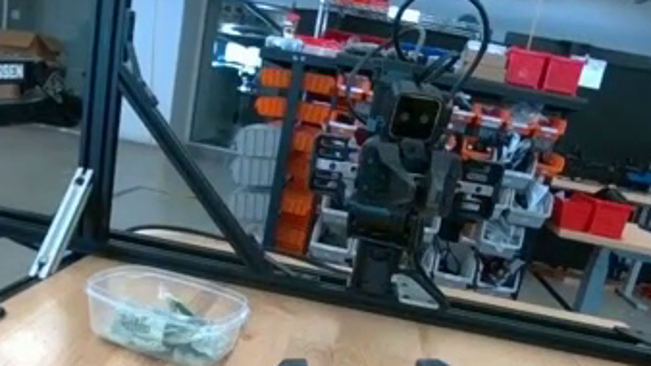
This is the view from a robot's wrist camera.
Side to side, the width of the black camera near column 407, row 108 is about 5.2 cm.
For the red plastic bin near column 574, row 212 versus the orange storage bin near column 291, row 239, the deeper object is the orange storage bin.
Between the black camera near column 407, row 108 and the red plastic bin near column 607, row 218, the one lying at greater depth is the red plastic bin.
